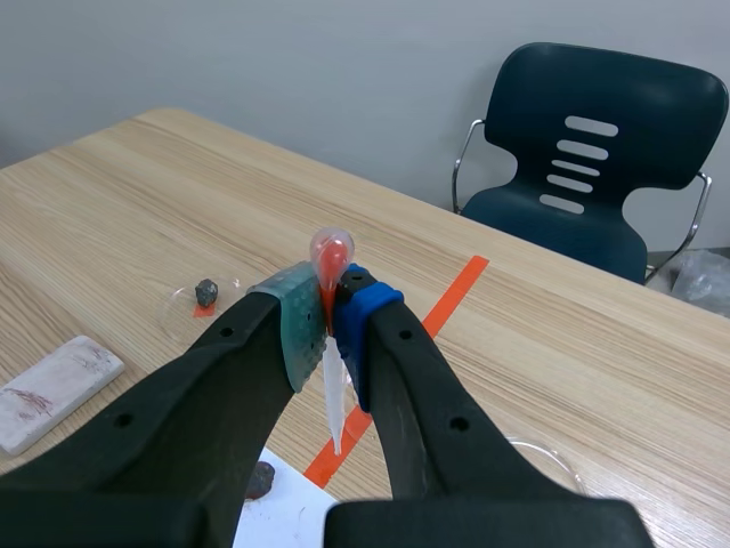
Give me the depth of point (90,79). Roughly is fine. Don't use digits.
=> Thirty-nine inches.
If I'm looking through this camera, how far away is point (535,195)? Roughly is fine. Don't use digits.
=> Forty-four inches.
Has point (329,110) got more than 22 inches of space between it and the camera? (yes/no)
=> Yes.
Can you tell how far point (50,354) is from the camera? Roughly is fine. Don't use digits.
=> Sixteen inches.
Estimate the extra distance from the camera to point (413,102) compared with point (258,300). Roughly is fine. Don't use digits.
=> Thirty-nine inches.
